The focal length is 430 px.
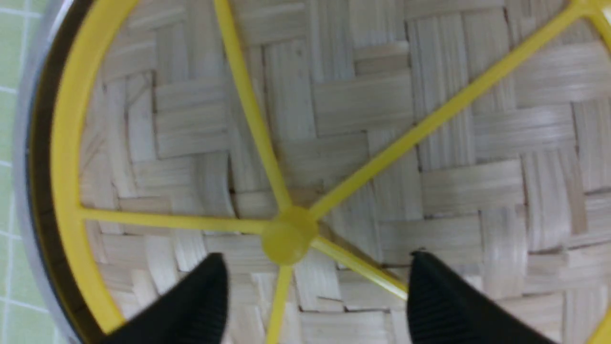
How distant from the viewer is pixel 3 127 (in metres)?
0.27

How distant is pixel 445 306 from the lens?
0.09 meters

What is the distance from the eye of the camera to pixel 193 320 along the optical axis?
8.7cm

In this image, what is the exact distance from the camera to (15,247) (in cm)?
27.9

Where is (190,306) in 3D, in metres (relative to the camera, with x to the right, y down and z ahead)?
(-0.023, 0.026, 0.087)

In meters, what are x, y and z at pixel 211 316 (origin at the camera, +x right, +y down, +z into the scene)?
(-0.022, 0.032, 0.100)

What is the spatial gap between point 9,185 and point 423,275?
0.903 ft

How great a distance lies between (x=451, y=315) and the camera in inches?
3.43

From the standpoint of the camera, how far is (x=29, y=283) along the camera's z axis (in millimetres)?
281

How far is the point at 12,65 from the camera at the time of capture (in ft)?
0.86

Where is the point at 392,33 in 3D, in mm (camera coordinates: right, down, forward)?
(29, -49, 147)

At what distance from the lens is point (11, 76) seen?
0.861 feet

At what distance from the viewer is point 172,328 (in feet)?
0.26
